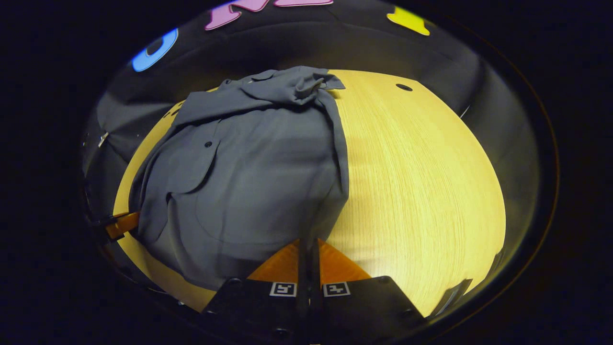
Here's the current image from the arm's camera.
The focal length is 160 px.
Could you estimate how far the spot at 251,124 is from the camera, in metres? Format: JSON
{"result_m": 0.250}

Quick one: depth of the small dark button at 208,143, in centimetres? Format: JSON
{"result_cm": 22.8}

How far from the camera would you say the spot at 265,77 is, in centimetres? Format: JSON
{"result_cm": 36.5}

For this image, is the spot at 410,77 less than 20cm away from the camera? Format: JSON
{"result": false}

